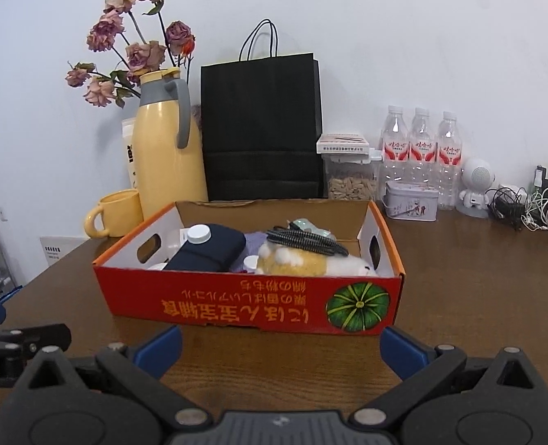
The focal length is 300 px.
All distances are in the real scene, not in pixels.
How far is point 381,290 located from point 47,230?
4.423ft

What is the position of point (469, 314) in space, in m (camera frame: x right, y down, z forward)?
(0.225, 0.100, 0.285)

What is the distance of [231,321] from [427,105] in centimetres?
62.0

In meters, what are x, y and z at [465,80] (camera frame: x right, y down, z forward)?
(0.434, -0.344, 0.546)

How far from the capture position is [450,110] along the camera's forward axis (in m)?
0.583

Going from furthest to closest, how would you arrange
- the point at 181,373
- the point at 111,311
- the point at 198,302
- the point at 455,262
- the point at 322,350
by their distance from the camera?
the point at 455,262, the point at 111,311, the point at 198,302, the point at 322,350, the point at 181,373

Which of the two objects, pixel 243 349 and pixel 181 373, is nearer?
pixel 181 373

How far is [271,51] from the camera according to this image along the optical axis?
0.638m

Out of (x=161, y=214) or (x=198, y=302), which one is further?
(x=161, y=214)

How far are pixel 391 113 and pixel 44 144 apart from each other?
1170mm

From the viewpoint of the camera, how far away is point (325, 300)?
263 millimetres

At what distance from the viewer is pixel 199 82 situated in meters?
0.703

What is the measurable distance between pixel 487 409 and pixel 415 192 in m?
0.560

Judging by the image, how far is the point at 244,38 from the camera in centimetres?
64.0

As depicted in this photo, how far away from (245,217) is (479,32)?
0.691 m

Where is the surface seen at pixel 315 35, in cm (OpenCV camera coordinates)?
(9.1, -43.4, 60.2)

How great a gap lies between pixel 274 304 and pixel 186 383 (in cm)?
10.8

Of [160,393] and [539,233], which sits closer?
[160,393]

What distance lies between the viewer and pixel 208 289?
0.278 m

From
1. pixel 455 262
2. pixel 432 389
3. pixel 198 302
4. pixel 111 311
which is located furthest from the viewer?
pixel 455 262

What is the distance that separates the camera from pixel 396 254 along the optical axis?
0.283 metres

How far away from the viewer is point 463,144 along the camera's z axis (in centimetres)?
60.1

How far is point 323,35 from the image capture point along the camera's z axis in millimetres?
599
